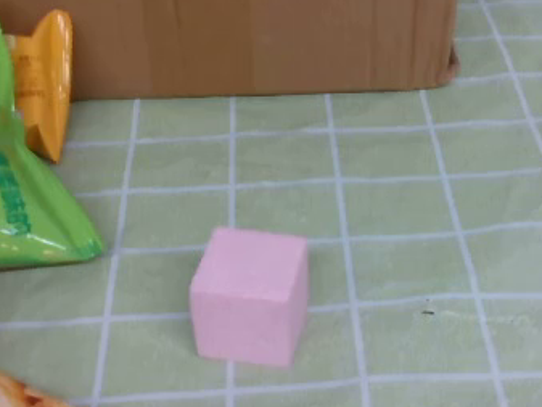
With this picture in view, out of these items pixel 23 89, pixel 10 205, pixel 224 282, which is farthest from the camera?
pixel 23 89

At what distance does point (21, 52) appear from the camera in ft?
1.540

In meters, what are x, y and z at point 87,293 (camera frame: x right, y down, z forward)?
(-0.076, 0.037, 0.406)

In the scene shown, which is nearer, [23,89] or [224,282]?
[224,282]

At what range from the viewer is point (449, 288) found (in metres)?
0.403

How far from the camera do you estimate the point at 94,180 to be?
465 mm

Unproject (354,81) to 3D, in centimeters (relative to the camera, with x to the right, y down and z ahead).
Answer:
(4.4, -6.4, 50.9)

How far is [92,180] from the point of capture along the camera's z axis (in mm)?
465

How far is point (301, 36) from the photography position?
0.488 m

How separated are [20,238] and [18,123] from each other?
0.231 feet

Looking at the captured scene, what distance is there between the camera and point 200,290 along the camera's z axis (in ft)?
1.153

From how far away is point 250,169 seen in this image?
46.9 centimetres

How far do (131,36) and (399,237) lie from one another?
0.168 meters

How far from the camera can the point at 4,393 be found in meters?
0.340

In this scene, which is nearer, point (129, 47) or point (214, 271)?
point (214, 271)

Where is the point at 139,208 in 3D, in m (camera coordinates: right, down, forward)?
(-0.060, 0.002, 0.448)

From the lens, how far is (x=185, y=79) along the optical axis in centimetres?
50.5

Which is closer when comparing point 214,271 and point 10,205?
point 214,271

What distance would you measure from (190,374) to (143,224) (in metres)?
0.092

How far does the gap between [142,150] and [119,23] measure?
2.43 inches

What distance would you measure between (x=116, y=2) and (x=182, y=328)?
0.561 ft

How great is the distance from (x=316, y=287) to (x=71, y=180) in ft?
0.445

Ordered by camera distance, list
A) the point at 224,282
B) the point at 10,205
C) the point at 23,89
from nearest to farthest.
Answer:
the point at 224,282
the point at 10,205
the point at 23,89
